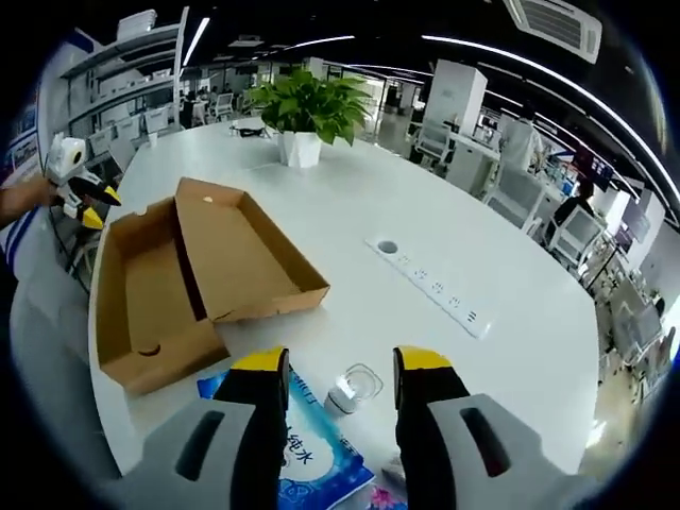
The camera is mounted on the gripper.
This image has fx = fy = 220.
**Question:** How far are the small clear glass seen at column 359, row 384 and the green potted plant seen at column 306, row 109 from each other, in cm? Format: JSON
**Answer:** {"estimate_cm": 64.9}

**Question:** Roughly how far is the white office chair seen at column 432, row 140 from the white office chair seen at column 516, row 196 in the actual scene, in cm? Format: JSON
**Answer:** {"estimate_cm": 175.5}

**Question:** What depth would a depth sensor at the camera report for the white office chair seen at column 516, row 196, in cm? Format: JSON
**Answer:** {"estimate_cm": 134.3}

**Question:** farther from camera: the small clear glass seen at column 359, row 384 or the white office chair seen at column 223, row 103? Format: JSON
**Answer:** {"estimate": "white office chair"}

